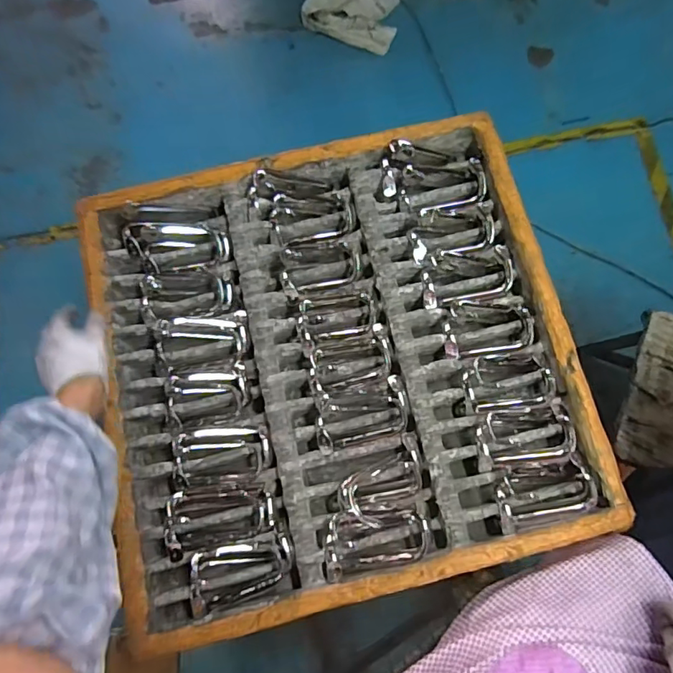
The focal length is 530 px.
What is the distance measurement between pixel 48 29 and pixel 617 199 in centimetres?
182.3

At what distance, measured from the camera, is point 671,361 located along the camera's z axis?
875 millimetres

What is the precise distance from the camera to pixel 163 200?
0.721 meters

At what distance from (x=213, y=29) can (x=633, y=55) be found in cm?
128.1

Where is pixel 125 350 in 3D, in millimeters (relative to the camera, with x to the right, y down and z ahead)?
(-257, 19, 681)

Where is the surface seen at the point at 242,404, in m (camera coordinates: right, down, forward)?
(-0.109, 0.082, 0.642)

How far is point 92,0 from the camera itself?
6.059 feet

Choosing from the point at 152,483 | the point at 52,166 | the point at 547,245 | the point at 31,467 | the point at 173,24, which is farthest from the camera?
the point at 173,24

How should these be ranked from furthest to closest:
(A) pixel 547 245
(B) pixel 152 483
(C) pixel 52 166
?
(C) pixel 52 166
(A) pixel 547 245
(B) pixel 152 483

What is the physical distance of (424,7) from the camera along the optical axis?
1.735 meters

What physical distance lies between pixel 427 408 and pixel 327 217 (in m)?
0.293

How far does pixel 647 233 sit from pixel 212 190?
122.3cm

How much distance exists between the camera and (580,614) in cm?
49.1

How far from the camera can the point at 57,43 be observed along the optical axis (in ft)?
5.843

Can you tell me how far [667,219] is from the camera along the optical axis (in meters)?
1.380

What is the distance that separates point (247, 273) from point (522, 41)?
1386 millimetres

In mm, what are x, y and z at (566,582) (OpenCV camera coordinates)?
(241, 258, 518)

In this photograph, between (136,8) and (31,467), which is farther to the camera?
(136,8)

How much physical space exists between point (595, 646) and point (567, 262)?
1.124 m

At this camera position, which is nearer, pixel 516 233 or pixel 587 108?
pixel 516 233

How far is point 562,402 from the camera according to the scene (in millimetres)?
614

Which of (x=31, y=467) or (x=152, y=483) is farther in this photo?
(x=152, y=483)

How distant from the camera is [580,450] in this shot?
57.7 cm
